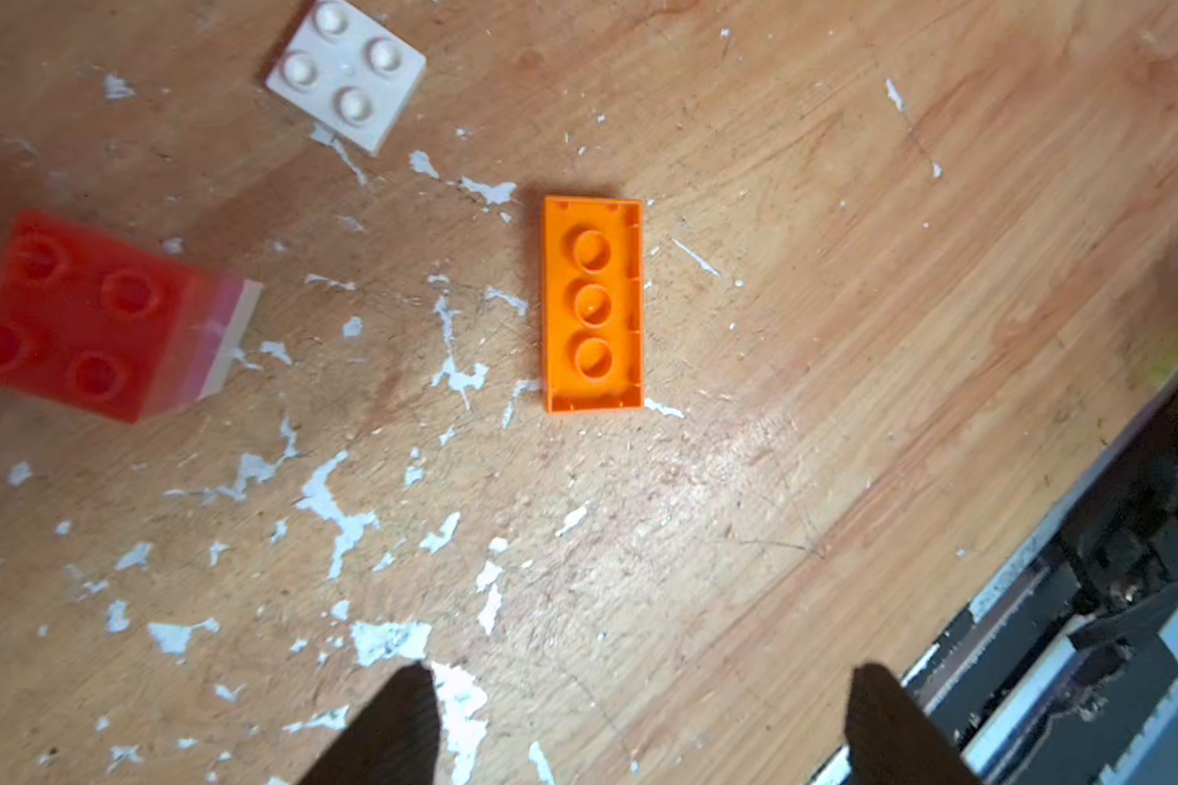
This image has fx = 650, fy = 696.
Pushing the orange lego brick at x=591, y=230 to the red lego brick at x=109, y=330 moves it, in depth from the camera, closer
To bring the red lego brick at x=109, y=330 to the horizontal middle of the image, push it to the right.
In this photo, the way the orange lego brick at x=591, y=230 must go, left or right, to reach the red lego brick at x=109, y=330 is left.
